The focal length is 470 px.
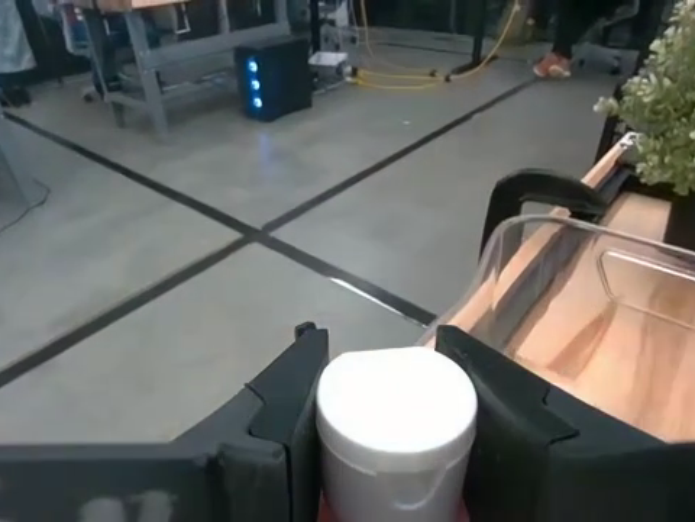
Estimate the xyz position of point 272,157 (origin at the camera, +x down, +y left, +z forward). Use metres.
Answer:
(-0.603, 0.435, 2.738)

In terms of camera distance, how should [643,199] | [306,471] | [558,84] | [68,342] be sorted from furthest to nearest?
[558,84], [68,342], [643,199], [306,471]

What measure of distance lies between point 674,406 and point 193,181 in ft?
8.192

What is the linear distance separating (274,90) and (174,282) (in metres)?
1.935

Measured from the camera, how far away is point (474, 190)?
89.93 inches

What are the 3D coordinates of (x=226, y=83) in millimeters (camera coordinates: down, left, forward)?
(-1431, 977, 3779)

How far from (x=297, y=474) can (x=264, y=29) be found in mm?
3727

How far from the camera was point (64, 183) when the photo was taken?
2.553 meters

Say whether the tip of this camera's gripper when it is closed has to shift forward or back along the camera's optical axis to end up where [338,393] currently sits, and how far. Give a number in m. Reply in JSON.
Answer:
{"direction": "back", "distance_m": 0.032}

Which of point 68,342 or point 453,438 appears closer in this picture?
point 453,438

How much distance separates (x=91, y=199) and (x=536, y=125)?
103.94 inches

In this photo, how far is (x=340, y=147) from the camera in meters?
2.821

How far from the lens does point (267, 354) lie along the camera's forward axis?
4.733ft

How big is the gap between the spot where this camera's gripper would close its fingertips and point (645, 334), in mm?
290

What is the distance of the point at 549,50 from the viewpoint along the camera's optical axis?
384.1 cm

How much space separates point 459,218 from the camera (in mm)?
2065

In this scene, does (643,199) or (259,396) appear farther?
(643,199)

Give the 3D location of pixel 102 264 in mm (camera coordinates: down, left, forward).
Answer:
(15, 998, 1891)

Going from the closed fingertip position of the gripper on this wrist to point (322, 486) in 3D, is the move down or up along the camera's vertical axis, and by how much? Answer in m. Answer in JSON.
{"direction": "down", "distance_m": 0.018}

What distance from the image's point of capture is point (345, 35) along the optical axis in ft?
13.847

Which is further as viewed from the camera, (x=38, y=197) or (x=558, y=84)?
(x=558, y=84)

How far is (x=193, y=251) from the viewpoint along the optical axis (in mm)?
1943

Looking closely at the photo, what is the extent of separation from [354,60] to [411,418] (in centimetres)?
458.1

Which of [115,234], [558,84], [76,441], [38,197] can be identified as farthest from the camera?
[558,84]

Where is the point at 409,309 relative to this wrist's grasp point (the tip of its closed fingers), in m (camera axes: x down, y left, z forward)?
(0.143, -0.197, 1.470)

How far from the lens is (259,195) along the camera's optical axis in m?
2.333

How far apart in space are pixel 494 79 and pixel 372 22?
1509 millimetres
